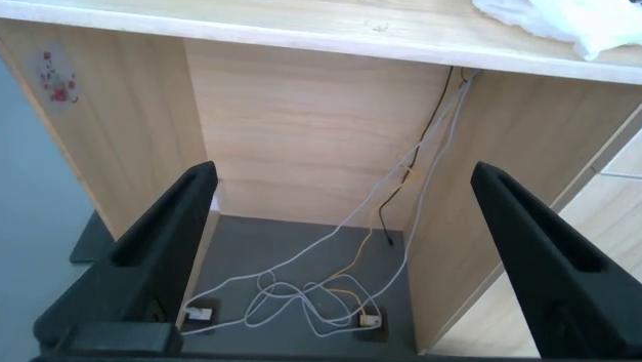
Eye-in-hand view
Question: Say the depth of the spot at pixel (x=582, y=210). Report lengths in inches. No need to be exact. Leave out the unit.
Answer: 20

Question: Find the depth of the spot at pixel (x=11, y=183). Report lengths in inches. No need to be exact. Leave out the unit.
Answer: 58

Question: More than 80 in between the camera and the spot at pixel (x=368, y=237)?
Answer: no

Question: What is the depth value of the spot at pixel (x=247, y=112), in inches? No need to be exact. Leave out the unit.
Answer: 41

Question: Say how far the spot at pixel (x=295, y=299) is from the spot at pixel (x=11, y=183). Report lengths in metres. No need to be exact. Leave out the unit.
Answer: 1.32

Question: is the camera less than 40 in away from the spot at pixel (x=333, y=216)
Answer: no

